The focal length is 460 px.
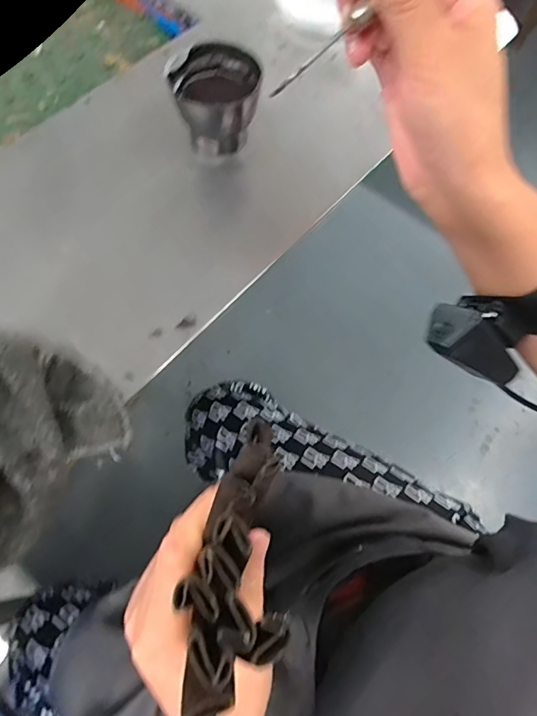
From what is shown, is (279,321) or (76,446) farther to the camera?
(279,321)

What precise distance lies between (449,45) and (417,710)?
290 millimetres

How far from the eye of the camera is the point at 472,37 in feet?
0.660

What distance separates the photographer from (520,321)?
29.1 centimetres

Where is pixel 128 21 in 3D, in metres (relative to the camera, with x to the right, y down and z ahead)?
(-0.132, -0.316, 0.429)

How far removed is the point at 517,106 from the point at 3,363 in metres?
2.012

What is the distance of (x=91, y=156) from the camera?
341 millimetres

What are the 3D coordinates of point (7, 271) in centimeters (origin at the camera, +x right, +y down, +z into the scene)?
(-16.9, -5.6, 29.5)

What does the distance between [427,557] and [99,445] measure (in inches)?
12.10

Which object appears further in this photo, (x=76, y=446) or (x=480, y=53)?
(x=76, y=446)

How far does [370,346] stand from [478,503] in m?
0.480

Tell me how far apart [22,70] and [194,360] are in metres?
0.863

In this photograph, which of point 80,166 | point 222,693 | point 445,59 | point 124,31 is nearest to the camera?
point 222,693

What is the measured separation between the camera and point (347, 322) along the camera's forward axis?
4.166ft

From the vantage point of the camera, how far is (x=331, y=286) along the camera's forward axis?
1.243 m

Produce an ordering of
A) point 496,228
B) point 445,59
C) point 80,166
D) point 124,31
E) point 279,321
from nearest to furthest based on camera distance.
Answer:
1. point 445,59
2. point 496,228
3. point 80,166
4. point 124,31
5. point 279,321

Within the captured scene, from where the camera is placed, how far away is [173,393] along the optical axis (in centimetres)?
121.2

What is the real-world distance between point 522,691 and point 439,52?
0.259 metres

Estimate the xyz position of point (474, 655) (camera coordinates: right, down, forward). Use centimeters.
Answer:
(8.9, 12.8, 19.6)

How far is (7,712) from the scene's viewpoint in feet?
1.752

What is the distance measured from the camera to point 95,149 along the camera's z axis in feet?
1.129

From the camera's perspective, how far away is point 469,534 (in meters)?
0.435

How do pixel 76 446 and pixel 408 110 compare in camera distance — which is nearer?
pixel 408 110
